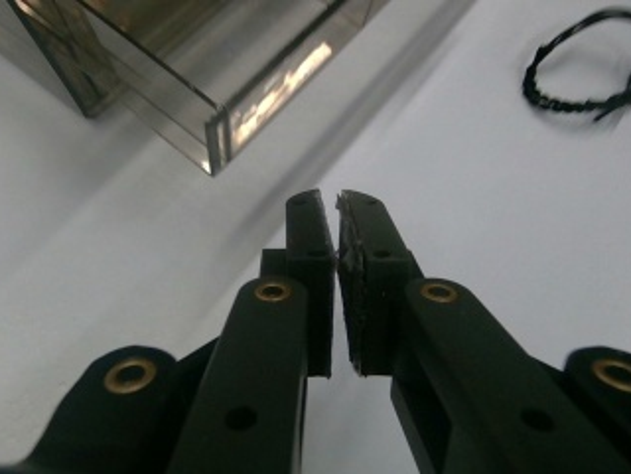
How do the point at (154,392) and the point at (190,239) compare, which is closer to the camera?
The point at (154,392) is nearer.
